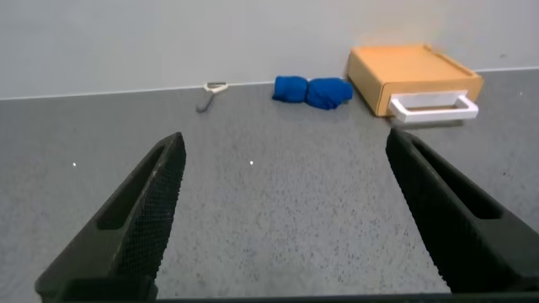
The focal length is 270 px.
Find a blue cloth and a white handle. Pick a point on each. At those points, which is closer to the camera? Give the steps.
Blue cloth: pixel (330, 89), depth ≈ 58.7 cm
White handle: pixel (466, 112), depth ≈ 48.9 cm
Compare the depths: 48.9 < 58.7
Closer to the camera: white handle
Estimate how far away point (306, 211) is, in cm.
37.8
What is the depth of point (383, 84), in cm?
51.4
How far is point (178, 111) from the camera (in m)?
0.62
